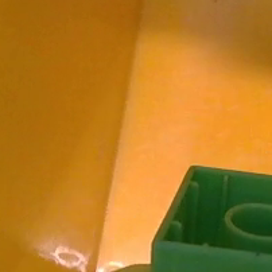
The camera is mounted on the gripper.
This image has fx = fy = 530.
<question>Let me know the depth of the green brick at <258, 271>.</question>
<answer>Roughly 0.08 m.</answer>
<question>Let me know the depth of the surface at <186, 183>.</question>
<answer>Roughly 0.10 m.</answer>
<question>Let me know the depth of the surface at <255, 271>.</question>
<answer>Roughly 0.08 m.</answer>
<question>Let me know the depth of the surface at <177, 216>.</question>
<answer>Roughly 0.10 m.</answer>
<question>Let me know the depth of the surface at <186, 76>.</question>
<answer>Roughly 0.15 m.</answer>
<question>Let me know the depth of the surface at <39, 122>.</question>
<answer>Roughly 0.11 m.</answer>
